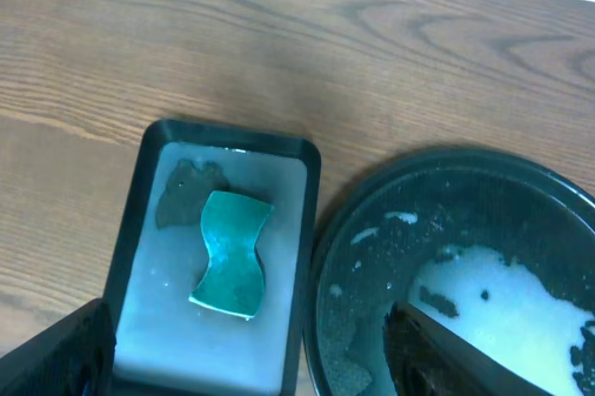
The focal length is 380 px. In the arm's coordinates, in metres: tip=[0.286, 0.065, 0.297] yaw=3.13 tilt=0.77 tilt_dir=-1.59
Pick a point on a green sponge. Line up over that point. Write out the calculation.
Green sponge: pixel (229, 290)
Where the gripper would land: (242, 312)
Gap right in the image ≈ -0.013 m
Gap up in the image ≈ 0.019 m
Image right, in the arm's axes = (cos(yaw), sin(yaw)) = (cos(3.13), sin(3.13)) = (-1.000, 0.012)
Image up, in the arm's axes = (-sin(yaw), cos(yaw)) = (-0.012, -1.000)
Move = gap right × image right + gap up × image up = -0.013 × (-1.000, 0.012) + 0.019 × (-0.012, -1.000) = (0.013, -0.019) m
New position = tip + move = (0.286, 0.065) + (0.013, -0.019) = (0.299, 0.046) m
Distance to move = √(0.013² + (-0.019)²) = 0.023 m
Lined up already (within 0.02 m)? 0.023 ≥ 0.02, so no
